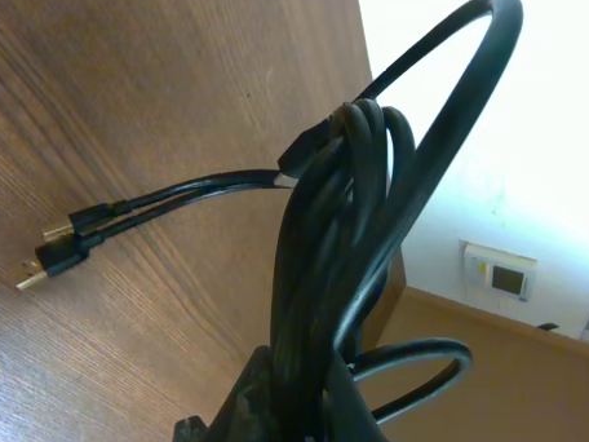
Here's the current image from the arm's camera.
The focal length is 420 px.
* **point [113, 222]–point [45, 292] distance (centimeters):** 7
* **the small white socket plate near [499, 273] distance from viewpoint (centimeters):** 79
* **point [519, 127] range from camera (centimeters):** 55
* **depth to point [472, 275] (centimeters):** 84
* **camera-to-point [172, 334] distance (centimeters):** 41
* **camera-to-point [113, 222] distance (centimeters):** 32
